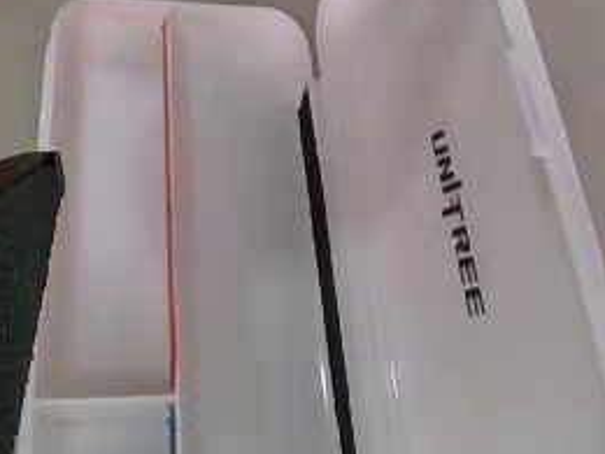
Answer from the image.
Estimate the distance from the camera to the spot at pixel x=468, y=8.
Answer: approximately 8.9 in
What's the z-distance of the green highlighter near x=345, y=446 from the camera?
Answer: I can't spot any green highlighter.
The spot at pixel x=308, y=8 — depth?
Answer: approximately 13.1 in
